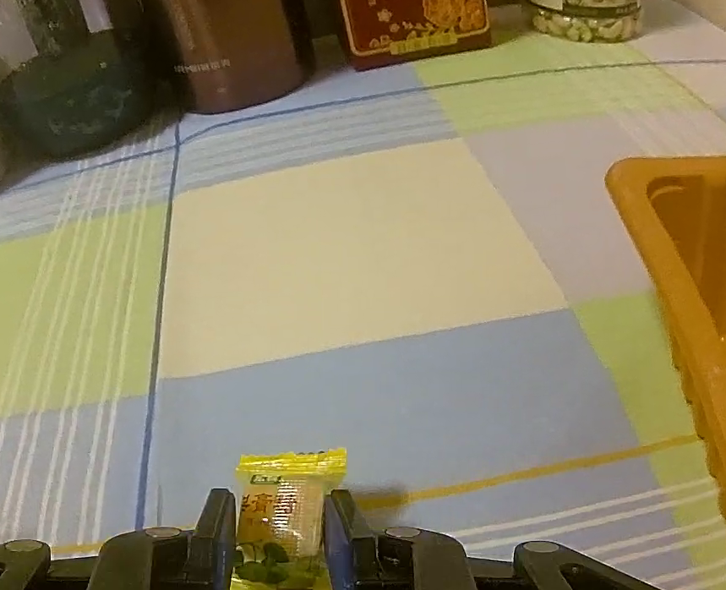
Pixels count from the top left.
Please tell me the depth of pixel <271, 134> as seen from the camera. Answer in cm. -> Around 38.8 centimeters.
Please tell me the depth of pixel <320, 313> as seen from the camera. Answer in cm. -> That's 26.2 centimeters.
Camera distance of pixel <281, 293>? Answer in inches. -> That's 10.8 inches.
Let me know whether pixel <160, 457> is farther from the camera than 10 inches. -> No.
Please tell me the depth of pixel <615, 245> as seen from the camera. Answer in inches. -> It's 10.5 inches away.
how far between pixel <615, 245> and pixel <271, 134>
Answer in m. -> Approximately 0.221 meters.
